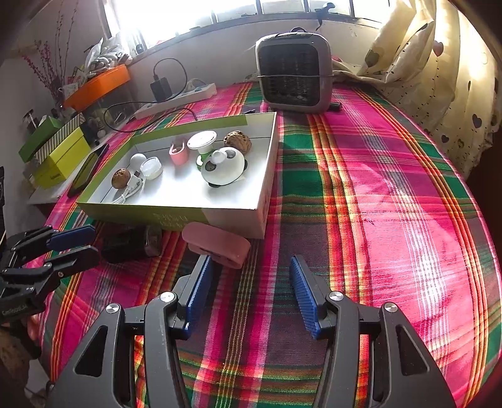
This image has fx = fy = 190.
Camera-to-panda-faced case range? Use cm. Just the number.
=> 18.0
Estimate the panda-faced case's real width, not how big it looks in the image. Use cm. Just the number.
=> 4.5
